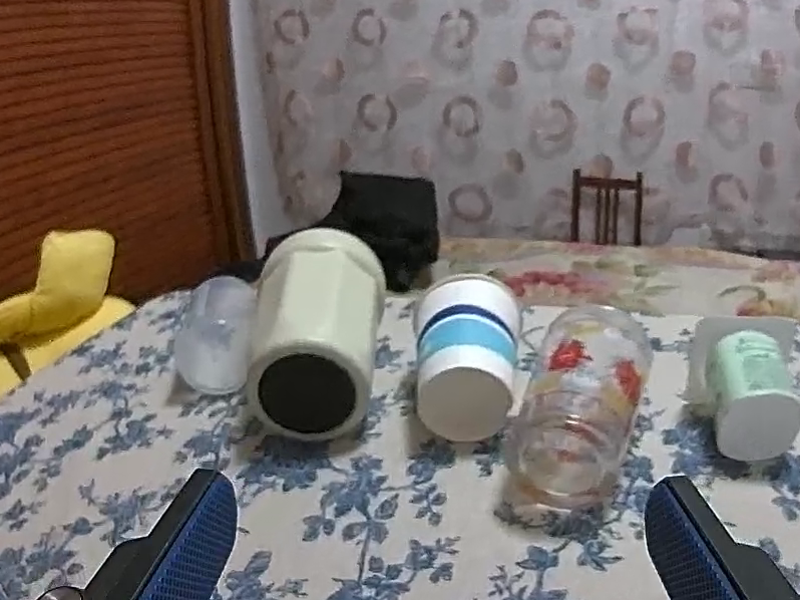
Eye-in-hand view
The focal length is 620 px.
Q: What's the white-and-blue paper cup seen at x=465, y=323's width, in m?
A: 0.053 m
